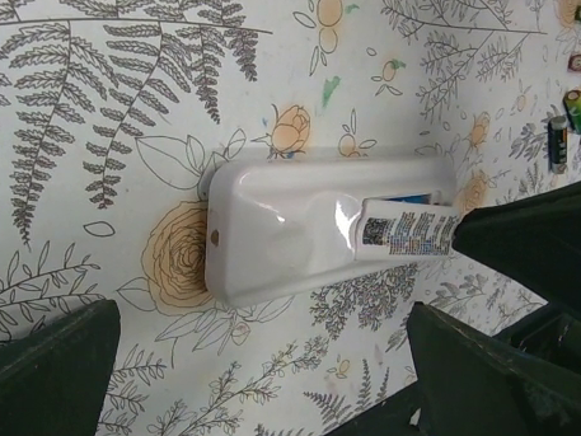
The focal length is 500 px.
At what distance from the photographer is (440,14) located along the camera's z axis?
0.227m

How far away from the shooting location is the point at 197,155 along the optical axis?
158 millimetres

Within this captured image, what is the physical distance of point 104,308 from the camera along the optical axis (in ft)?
0.447

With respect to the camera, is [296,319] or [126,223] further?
[296,319]

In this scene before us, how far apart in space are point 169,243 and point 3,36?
72 mm

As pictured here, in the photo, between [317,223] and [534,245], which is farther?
[534,245]

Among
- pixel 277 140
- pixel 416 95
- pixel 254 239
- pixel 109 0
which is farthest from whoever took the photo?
pixel 416 95

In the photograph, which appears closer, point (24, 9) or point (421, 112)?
point (24, 9)

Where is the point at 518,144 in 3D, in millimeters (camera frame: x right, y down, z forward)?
(139, -45, 315)

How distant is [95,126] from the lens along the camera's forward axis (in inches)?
5.26

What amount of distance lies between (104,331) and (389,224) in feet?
0.366

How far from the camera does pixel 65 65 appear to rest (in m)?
0.125

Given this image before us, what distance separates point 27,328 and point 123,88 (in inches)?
2.81

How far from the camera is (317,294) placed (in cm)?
21.7

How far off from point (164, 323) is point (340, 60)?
115 mm

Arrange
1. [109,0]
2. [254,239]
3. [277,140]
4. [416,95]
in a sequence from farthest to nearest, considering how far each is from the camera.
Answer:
[416,95] → [277,140] → [254,239] → [109,0]

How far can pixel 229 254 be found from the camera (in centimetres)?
15.3

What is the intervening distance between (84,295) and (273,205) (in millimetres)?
63

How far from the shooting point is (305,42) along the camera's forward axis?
6.98 inches

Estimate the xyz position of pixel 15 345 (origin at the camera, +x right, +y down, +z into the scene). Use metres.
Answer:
(-0.058, 0.027, 0.101)

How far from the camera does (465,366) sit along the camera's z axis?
0.107 metres

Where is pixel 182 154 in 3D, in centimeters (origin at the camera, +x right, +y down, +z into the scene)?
(-3.3, -1.9, 15.4)

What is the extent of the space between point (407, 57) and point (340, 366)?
146mm
